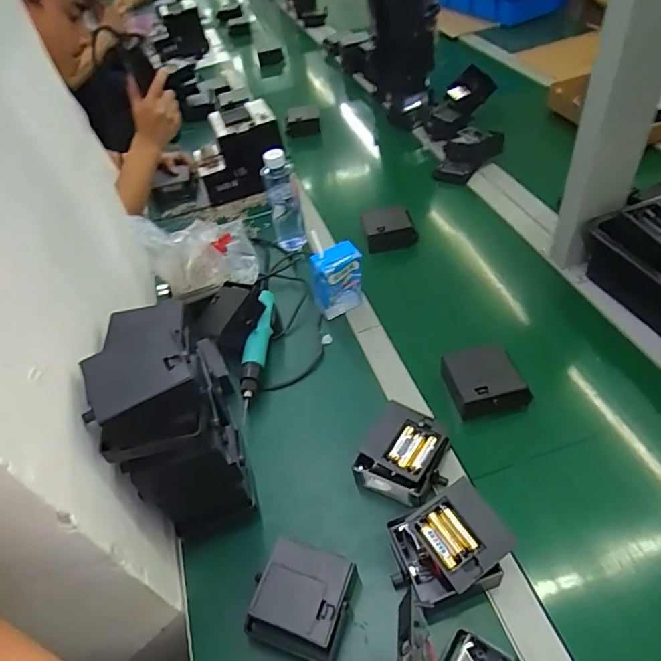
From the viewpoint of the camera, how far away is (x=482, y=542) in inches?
19.69

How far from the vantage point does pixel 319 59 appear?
75.31 inches

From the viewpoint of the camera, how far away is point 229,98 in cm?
150.4

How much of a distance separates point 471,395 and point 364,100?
4.188 ft

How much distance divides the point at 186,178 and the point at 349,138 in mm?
538

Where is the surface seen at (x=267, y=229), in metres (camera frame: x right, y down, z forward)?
(-0.130, -0.207, 1.039)

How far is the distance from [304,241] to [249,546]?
1.898 feet

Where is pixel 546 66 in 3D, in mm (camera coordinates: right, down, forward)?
(662, -807, 1548)

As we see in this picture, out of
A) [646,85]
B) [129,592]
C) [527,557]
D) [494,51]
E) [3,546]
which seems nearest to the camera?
[3,546]

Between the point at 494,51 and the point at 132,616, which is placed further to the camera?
the point at 494,51

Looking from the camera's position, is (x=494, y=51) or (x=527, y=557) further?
(x=494, y=51)

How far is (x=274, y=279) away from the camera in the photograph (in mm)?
895

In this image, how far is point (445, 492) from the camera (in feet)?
1.735

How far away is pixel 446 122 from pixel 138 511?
104.9 centimetres

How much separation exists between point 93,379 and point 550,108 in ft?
3.842

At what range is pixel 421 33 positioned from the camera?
45.26 inches

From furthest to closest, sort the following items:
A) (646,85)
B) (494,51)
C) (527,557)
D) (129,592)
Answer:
(494,51)
(527,557)
(646,85)
(129,592)

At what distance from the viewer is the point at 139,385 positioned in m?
0.436

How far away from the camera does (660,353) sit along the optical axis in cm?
71.9

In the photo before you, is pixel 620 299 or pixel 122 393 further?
pixel 620 299

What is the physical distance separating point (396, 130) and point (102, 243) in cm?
93.4

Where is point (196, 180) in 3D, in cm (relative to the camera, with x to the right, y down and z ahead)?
(-29.5, -33.0, 111.3)

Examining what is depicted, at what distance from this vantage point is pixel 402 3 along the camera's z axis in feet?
3.793
